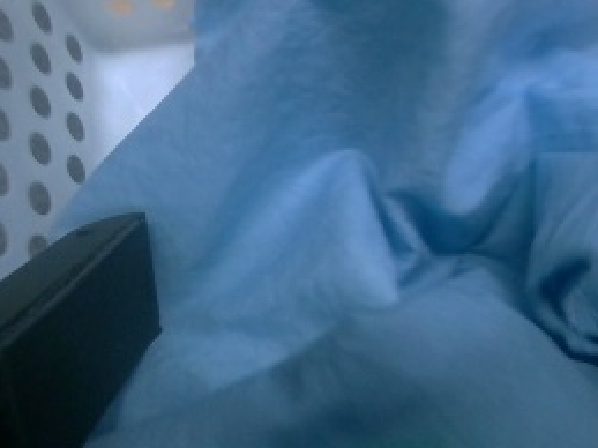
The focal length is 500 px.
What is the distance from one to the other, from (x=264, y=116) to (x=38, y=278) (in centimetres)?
4.9

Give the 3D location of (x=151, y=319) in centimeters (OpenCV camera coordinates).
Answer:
(-2.6, 1.7, 9.4)

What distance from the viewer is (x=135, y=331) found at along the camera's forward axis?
3.50 inches

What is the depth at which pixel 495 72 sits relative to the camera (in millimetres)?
102

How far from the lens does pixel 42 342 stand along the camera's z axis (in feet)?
0.217

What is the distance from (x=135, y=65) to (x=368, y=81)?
10.7 centimetres

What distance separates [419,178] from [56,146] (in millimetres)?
101

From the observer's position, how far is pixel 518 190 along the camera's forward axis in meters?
0.100

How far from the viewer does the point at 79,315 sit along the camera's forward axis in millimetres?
74

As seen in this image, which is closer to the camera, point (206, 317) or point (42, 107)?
point (206, 317)

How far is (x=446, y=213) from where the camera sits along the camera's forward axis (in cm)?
10.0

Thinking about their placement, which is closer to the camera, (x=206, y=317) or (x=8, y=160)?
(x=206, y=317)

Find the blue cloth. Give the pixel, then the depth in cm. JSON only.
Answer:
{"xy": [407, 215], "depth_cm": 10.5}

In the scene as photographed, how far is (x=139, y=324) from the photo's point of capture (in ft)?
0.295

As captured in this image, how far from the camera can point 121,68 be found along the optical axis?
17.7 centimetres

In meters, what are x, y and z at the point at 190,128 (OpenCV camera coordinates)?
(-0.021, -0.019, 0.099)

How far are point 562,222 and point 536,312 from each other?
0.059ft

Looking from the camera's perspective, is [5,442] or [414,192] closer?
[5,442]
